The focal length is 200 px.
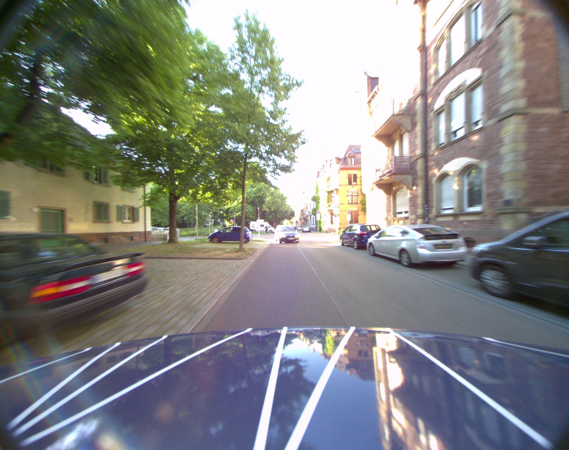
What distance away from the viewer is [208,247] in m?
14.9

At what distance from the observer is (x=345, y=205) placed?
35358 mm

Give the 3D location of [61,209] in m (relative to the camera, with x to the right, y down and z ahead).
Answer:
(-13.56, -1.09, 12.07)

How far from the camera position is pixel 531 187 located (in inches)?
275

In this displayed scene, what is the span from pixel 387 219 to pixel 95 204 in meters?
21.3

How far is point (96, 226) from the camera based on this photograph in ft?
47.1

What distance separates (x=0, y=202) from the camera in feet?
31.1

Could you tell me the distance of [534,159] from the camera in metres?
6.95

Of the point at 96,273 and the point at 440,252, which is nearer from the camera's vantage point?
the point at 96,273

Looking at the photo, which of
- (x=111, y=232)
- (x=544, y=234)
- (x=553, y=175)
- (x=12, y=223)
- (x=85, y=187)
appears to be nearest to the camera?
(x=544, y=234)

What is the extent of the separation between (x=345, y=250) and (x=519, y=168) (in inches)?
329

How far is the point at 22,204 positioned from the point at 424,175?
70.3ft

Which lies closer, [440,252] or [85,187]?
[440,252]

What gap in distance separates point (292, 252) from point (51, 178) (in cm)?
1470

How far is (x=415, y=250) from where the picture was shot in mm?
6619

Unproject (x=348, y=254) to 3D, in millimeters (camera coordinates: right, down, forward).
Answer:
(3588, 1547, 11502)

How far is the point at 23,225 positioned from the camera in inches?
406

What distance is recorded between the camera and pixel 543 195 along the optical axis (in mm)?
6980

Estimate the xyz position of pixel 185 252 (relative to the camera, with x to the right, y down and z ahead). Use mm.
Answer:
(-5883, 1483, 11692)

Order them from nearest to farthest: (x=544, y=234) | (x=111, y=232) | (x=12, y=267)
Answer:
(x=12, y=267)
(x=544, y=234)
(x=111, y=232)

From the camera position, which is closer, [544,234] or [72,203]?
[544,234]

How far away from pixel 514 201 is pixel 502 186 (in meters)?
0.67

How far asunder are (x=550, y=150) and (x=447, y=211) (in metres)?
3.95
